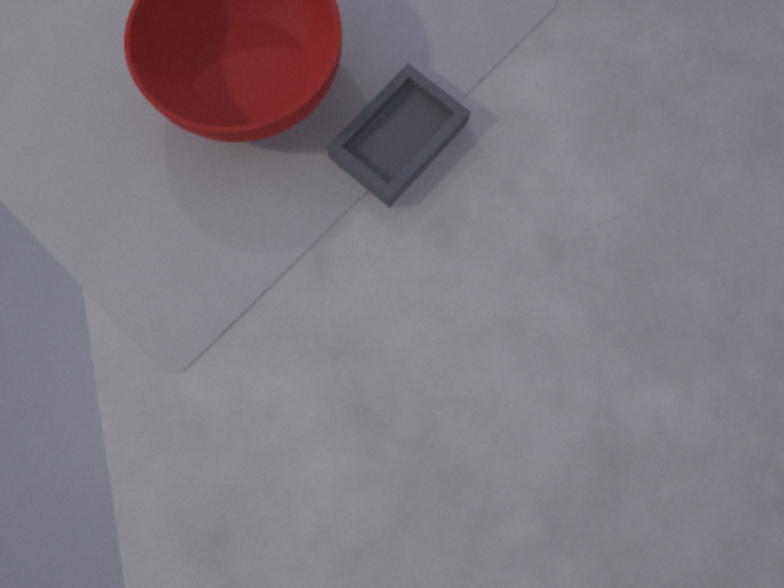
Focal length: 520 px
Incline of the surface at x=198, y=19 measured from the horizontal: 44 degrees
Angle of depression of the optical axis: 78 degrees
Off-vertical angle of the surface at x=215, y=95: 90 degrees
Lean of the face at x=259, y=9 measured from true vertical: 52 degrees
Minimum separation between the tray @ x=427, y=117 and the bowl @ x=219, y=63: 1 inch
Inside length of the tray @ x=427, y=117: 3 inches
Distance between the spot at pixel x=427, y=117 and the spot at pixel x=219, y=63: 7 inches
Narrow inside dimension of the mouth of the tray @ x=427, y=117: 2 inches
